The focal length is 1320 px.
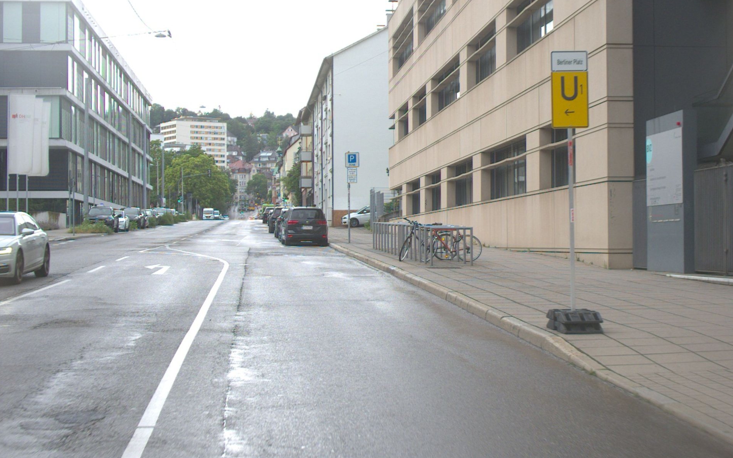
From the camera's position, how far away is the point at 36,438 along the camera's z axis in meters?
8.83

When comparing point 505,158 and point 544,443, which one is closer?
point 544,443

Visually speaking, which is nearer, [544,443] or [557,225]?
[544,443]

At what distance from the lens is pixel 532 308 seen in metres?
17.7

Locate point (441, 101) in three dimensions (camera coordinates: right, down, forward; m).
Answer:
(3.40, -5.74, 59.71)

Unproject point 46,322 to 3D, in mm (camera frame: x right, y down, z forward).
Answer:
(-4206, 1227, 17343)

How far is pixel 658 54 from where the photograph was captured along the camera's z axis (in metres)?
31.7

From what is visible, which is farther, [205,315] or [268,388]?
[205,315]

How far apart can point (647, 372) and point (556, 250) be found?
81.7ft

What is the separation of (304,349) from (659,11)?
2042 centimetres

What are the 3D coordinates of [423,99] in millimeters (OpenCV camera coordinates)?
(2896, -6522, 66788)

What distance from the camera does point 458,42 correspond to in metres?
54.7

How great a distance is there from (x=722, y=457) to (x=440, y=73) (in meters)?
52.9

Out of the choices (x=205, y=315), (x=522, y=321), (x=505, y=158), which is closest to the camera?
(x=522, y=321)

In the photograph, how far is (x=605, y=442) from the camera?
8.64 m

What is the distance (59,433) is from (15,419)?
2.11 ft

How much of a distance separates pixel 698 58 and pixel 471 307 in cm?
1509

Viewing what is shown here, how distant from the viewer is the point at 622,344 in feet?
43.8

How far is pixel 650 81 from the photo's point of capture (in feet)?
104

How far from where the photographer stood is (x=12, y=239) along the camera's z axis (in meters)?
27.0

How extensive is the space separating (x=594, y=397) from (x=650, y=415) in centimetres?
86

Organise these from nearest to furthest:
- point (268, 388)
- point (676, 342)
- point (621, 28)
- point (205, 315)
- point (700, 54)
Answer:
point (268, 388) < point (676, 342) < point (205, 315) < point (621, 28) < point (700, 54)

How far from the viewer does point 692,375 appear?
1155 centimetres
